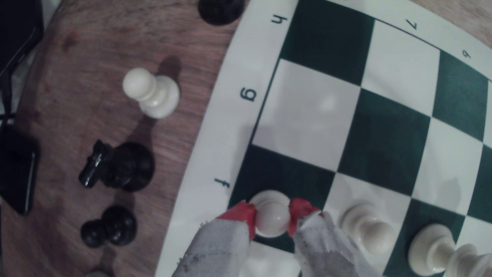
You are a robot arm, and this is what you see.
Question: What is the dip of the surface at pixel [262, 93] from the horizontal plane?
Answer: 1°

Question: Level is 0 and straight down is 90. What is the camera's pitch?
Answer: 82°

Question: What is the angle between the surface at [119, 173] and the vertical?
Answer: 24°

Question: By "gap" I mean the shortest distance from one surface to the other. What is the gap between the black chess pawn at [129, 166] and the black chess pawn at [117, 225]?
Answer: 0.009 m

